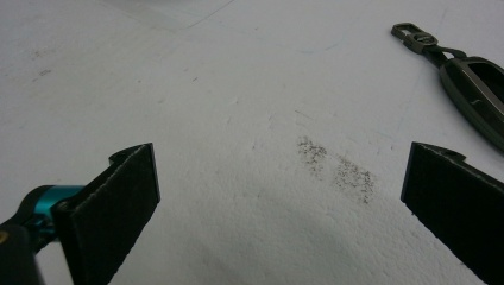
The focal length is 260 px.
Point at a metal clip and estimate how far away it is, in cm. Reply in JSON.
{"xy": [417, 39], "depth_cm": 21.9}
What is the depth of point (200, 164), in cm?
15.7
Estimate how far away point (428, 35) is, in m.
0.222
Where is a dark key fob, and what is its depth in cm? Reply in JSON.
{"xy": [471, 74], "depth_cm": 17.6}
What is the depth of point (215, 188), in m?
0.148
